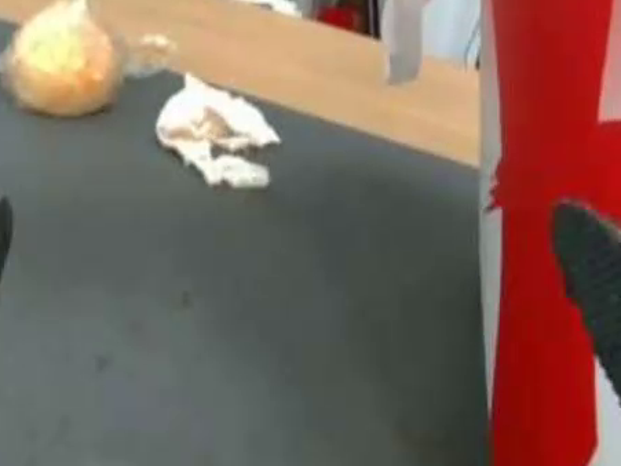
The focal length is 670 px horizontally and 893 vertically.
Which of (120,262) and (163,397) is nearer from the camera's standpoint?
(163,397)

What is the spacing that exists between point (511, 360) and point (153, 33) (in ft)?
1.618

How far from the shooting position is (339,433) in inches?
12.04

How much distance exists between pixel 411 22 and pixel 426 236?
0.209m

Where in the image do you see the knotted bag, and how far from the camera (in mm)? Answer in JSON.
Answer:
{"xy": [61, 62], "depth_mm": 453}

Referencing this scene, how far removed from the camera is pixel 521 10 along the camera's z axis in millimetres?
220

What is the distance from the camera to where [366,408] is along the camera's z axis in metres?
0.321

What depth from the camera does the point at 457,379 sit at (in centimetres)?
35.2

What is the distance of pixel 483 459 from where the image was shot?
0.314 m

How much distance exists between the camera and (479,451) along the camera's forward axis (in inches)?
12.52

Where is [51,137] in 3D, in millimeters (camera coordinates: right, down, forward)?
(-179, -50, 444)

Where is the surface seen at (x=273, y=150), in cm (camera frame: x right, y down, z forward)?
(-2.9, -4.6, 50.0)

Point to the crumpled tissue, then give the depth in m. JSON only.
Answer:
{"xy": [215, 130], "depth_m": 0.481}

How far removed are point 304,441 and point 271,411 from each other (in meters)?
0.019

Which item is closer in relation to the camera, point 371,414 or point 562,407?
point 562,407

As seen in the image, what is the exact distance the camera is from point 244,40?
2.221 ft

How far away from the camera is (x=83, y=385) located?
11.44 inches

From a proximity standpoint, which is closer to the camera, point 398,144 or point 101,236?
point 101,236

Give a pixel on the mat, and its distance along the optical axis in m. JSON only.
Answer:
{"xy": [127, 304], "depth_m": 0.337}

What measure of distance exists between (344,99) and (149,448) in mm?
383
